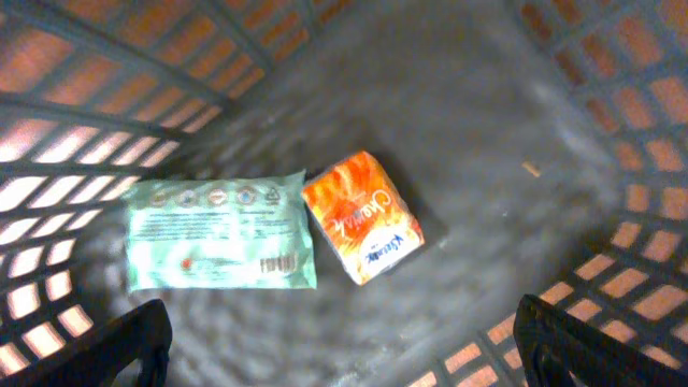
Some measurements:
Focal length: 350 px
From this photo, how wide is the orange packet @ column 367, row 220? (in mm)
roughly 53 mm
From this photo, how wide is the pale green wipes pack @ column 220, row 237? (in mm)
roughly 69 mm
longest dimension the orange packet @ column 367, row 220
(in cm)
roughly 7.5 cm
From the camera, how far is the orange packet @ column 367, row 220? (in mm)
roughly 224 mm
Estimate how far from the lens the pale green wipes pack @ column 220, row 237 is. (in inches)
roughly 8.8 in
